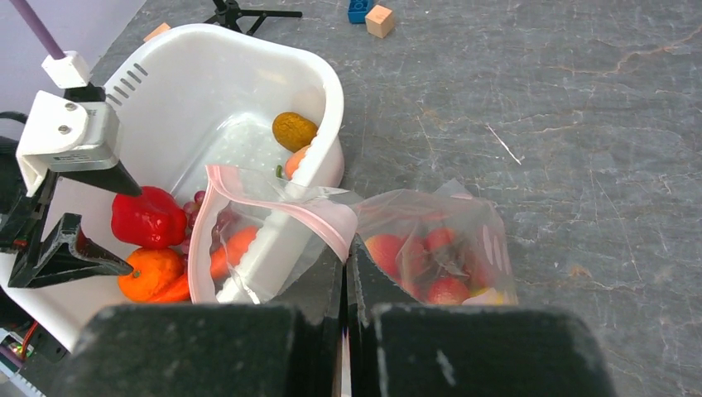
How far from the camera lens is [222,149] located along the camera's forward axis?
0.52 metres

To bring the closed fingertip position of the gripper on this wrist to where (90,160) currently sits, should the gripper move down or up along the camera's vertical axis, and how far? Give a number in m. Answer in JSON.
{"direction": "up", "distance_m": 0.043}

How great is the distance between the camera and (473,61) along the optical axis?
494 millimetres

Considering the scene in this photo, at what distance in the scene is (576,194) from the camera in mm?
399

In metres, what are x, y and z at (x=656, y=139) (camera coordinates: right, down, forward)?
(0.351, -0.069, 0.404)

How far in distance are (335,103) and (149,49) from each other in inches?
10.00

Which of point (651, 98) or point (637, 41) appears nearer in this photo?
point (651, 98)

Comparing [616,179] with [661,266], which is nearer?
[661,266]

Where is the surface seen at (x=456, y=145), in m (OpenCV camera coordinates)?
(0.136, -0.069, 0.452)

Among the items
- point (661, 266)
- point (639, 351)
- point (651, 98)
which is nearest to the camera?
point (639, 351)

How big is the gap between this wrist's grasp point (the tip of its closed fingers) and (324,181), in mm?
228

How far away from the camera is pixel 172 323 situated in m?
0.03

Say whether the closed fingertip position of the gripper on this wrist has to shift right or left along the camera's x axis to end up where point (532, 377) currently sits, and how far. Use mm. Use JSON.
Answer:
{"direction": "right", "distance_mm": 17}

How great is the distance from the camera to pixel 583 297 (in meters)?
0.36

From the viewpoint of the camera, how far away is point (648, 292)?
0.35 metres

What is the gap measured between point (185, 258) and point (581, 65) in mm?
556

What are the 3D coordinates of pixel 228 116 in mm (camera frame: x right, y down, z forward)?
(-179, -124, 527)

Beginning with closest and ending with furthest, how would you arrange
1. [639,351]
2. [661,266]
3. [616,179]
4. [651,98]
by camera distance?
[639,351] < [661,266] < [616,179] < [651,98]

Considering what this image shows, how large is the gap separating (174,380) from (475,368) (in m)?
0.03

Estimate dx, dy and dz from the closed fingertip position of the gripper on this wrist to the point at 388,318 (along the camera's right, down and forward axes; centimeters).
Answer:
(0.5, -0.5, -11.5)

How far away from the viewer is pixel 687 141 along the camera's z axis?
396 millimetres

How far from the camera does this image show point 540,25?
49.4cm

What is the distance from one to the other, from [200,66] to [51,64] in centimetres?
24.2

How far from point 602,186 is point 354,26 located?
41.3 cm

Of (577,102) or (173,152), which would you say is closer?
(577,102)

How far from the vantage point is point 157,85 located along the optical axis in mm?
439

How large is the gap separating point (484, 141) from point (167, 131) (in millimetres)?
414
